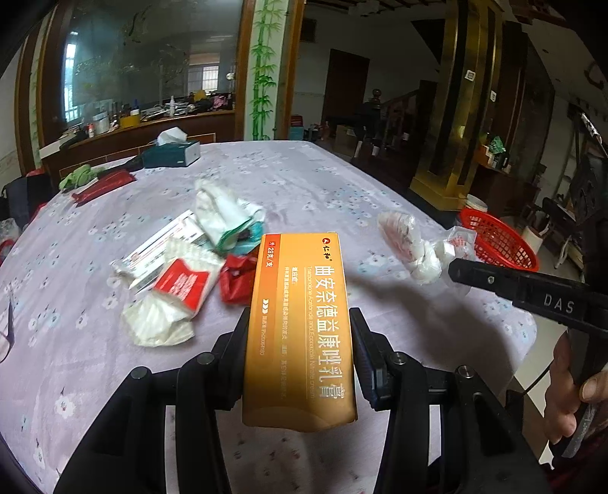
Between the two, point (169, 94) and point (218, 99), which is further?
point (169, 94)

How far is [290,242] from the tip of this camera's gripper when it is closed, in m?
0.041

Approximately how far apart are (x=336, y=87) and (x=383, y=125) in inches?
81.01

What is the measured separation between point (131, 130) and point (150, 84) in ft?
9.636

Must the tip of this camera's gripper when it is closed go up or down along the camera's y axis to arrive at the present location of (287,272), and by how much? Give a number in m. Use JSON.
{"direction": "up", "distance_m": 0.025}

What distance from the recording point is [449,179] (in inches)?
67.00

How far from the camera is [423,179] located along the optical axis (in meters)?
1.980

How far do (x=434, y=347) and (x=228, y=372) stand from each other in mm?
194

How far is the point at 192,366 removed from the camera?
0.227 feet

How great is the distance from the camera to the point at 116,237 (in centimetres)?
27.2

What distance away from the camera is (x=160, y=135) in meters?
0.507

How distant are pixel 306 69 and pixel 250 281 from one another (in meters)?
5.015

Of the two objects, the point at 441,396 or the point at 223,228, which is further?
the point at 223,228

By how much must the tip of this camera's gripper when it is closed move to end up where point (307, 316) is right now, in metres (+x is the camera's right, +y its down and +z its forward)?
(0.003, -0.006, -0.027)

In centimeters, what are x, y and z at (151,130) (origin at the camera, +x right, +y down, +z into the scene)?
(-72.2, -58.6, 83.3)

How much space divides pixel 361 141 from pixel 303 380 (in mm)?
3661

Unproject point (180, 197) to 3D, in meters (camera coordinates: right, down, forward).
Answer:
(-0.225, -0.102, 0.380)

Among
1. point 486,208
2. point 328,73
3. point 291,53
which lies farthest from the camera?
point 328,73

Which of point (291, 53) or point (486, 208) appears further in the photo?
point (486, 208)

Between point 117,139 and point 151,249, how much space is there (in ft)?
3.494

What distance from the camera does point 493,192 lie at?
1.880 metres

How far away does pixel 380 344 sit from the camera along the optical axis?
8.7cm

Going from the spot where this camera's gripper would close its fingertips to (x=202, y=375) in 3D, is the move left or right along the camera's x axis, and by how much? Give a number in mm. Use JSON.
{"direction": "left", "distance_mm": 34}

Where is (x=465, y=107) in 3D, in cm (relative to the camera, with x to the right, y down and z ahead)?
(134.3, -120.0, 129.6)

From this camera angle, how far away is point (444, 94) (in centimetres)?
143.5

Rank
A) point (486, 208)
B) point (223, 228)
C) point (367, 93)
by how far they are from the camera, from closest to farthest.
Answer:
point (223, 228), point (486, 208), point (367, 93)

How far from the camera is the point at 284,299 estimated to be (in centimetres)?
10.9
